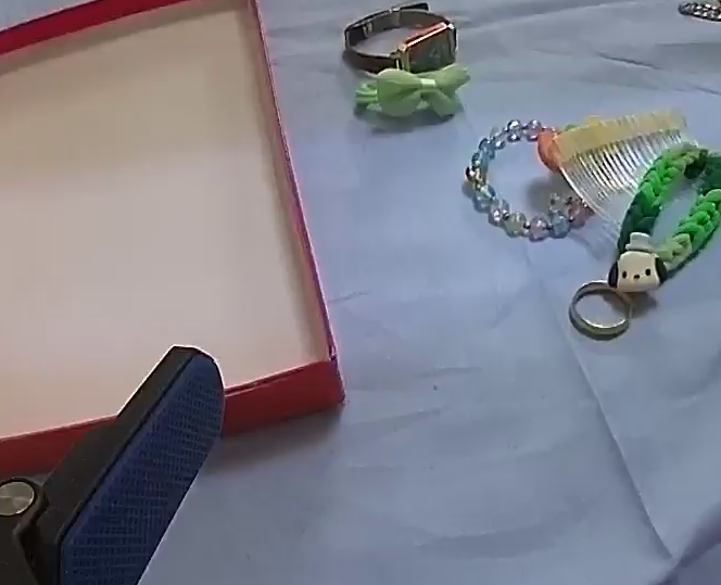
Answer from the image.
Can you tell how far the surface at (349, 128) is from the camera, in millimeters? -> 314
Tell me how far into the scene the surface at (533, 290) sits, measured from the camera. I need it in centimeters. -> 24.9
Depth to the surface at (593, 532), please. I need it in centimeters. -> 18.7
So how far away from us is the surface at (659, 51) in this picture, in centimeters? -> 32.0
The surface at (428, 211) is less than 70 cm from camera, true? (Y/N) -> Y
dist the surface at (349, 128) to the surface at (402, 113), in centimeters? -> 2.7
